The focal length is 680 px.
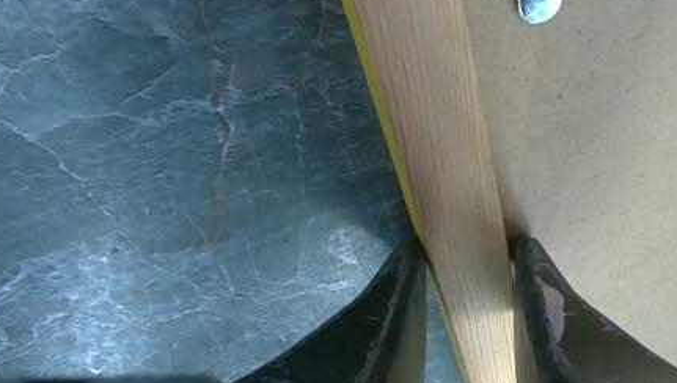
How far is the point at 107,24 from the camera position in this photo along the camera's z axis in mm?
107

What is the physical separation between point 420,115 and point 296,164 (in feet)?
0.09

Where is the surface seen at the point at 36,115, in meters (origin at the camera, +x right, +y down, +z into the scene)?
(-0.045, -0.012, 0.115)

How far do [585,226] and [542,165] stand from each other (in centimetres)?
2.5

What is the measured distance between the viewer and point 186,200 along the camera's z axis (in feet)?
0.43

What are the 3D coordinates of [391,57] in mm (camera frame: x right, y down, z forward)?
(9, -22, 110)

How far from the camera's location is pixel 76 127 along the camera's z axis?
0.386ft

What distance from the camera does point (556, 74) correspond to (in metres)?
0.12

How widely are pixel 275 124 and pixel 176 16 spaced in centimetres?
2.5

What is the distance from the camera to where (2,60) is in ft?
0.36

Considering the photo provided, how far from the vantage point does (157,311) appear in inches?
5.85

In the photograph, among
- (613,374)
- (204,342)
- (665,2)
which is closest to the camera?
(613,374)

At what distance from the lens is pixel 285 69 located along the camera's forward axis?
0.384 feet

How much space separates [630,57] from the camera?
0.397 feet

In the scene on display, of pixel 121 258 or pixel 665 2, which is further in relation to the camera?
pixel 121 258

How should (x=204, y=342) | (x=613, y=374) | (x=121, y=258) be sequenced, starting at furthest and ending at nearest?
1. (x=204, y=342)
2. (x=121, y=258)
3. (x=613, y=374)

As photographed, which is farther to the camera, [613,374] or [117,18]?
[117,18]

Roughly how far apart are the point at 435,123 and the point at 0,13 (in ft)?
0.22

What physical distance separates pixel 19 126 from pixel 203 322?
5.7 cm

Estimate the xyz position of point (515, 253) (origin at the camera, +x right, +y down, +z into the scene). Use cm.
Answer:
(3.8, 1.3, 14.2)

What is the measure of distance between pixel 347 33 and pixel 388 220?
4.5cm

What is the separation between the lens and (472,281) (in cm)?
12.6

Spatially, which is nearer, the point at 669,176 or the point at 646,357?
the point at 646,357
